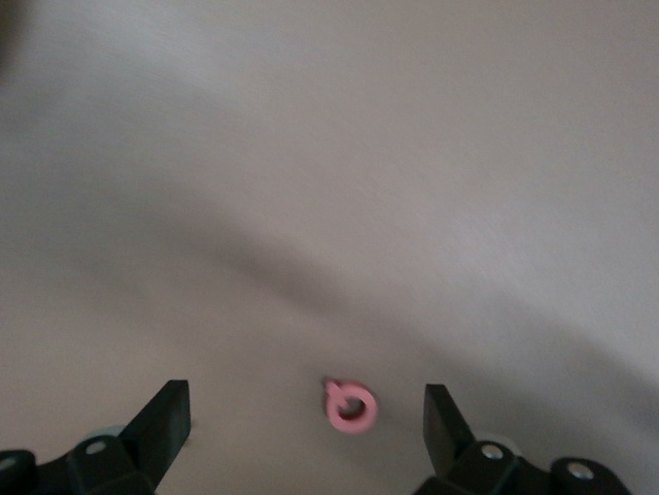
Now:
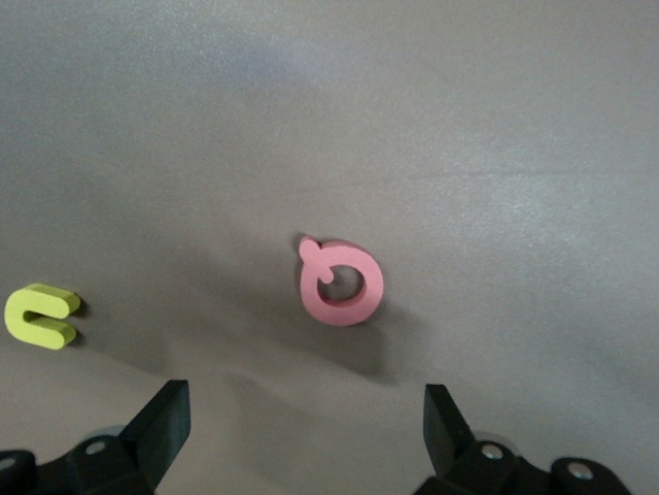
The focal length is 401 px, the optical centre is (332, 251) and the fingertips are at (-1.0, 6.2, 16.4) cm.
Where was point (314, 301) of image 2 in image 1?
[336, 419]
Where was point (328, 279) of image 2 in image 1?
[344, 406]
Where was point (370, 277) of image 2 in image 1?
[370, 404]
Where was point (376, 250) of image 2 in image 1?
[375, 385]
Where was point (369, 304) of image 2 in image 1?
[371, 418]
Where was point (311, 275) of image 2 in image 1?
[333, 403]
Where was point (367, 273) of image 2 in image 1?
[367, 401]
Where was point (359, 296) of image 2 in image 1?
[364, 415]
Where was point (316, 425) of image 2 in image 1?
out of view
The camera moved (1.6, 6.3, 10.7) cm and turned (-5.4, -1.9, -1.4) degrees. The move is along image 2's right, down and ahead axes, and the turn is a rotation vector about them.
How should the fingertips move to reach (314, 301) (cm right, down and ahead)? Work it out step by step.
Same point in image 1: (336, 419)
Lens distortion: small
Corrected for the turn = (336, 419) rotated by (5.4, 1.9, 1.4) degrees = (345, 376)
Shift in y = 376 - 301 = 75 px
Pixels from centre = 376 - 251 = 125 px
Depth = (focal length × move down - pixels from centre × move ahead) / shift = (401 × 6.3 - 125 × 10.7) / 75 = (2526.3 - 1337.5) / 75 = 1188.8 / 75 = 15.9 cm
Right of the camera = (x - centre x) × depth / focal length = (314 - 332) × 15.9 / 401 = -0.7 cm
Down from the camera = (y - centre y) × depth / focal length = (301 - 251) × 15.9 / 401 = 2.0 cm
Offset = (right, down, depth) - fingertips = (-0.7, 2.0, 15.9) - (-1.0, 6.2, 16.4) = (0.3, -4.2, -0.5) cm
Between the fingers? no
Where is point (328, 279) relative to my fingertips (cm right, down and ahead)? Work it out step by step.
Same point in image 1: (344, 406)
Lens distortion: small
Corrected for the turn = (344, 406) rotated by (5.4, 1.9, 1.4) degrees = (354, 365)
Shift in y = 365 - 279 = 86 px
Pixels from centre = 365 - 251 = 114 px
Depth = (focal length × move down - pixels from centre × move ahead) / shift = (401 × 6.3 - 114 × 10.7) / 86 = (2526.3 - 1219.8) / 86 = 1306.5 / 86 = 15.2 cm
Right of the camera = (x - centre x) × depth / focal length = (328 - 332) × 15.2 / 401 = -0.2 cm
Down from the camera = (y - centre y) × depth / focal length = (279 - 251) × 15.2 / 401 = 1.1 cm
Offset = (right, down, depth) - fingertips = (-0.2, 1.1, 15.2) - (-1.0, 6.2, 16.4) = (0.8, -5.1, -1.2) cm
Between the fingers? no
